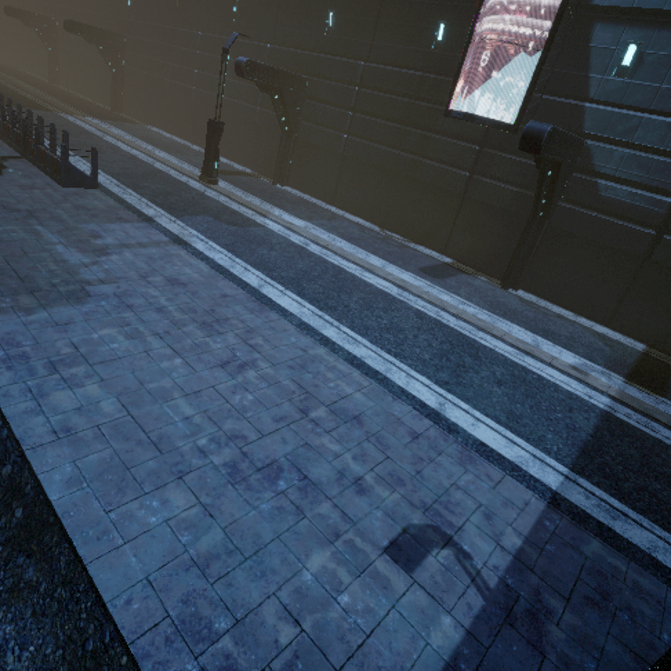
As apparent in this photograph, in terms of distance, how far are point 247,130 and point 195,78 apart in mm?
5491

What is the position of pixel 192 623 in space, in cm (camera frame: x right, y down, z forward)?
(-123, 245, 390)

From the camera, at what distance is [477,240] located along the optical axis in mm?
16114

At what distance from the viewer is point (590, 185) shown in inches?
523

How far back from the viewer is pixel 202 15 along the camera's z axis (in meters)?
23.2

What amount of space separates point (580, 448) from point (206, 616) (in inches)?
257

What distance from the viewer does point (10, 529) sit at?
4.67 metres

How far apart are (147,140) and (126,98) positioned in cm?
1008

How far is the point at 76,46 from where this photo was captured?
3309 cm

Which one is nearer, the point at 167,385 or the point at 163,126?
the point at 167,385

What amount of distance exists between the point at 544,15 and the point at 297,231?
10097 mm

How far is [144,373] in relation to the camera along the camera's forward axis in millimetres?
6555

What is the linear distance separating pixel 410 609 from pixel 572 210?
43.1 ft

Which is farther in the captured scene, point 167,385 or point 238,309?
point 238,309

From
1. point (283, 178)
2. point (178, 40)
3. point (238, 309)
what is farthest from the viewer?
point (178, 40)

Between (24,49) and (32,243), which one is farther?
(24,49)

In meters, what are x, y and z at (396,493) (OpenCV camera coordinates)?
(0.78, 1.99, 5.78)

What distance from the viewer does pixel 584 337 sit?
12695mm

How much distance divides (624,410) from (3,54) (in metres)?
63.1

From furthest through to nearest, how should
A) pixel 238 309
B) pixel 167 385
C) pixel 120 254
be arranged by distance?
pixel 120 254
pixel 238 309
pixel 167 385

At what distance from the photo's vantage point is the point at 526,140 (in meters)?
10.8

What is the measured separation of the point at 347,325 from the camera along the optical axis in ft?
31.6

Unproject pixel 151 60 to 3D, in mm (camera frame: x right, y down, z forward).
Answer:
(-11746, -17583, 26869)
